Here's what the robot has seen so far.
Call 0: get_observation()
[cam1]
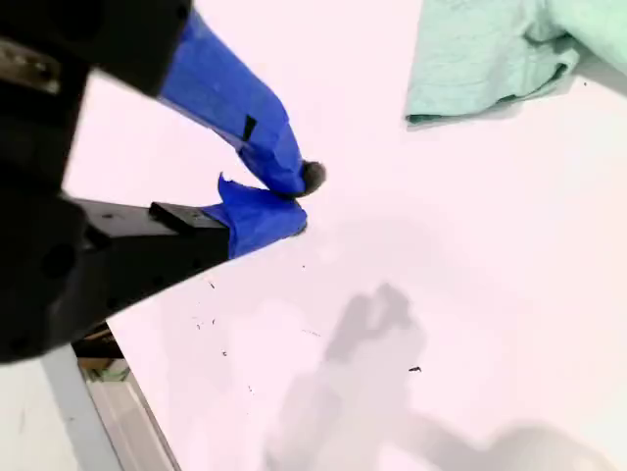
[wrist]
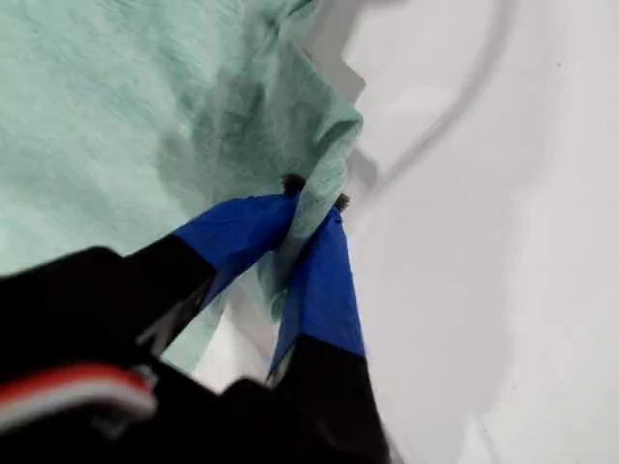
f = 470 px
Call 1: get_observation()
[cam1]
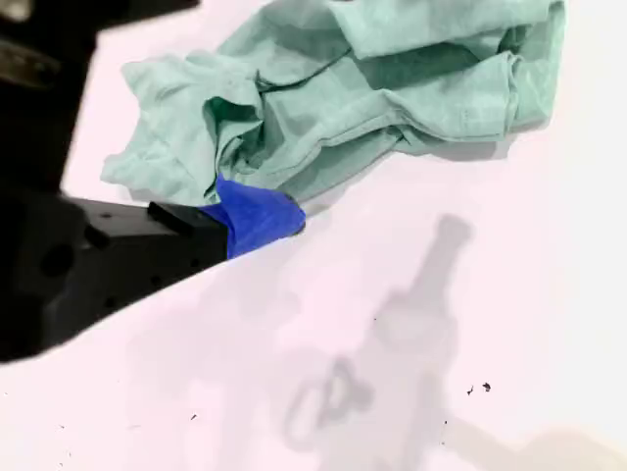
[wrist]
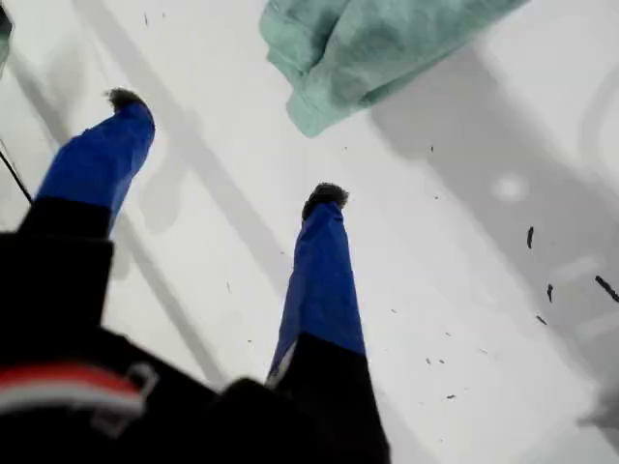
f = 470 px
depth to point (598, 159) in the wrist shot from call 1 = 21.0cm
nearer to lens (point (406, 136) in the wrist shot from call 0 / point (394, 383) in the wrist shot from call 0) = Point (406, 136) in the wrist shot from call 0
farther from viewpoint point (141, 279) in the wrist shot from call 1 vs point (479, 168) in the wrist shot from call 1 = Point (141, 279) in the wrist shot from call 1
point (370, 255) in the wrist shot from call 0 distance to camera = 25.8cm
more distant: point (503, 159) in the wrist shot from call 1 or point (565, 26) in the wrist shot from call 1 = Point (503, 159) in the wrist shot from call 1
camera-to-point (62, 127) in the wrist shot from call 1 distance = 46.2cm
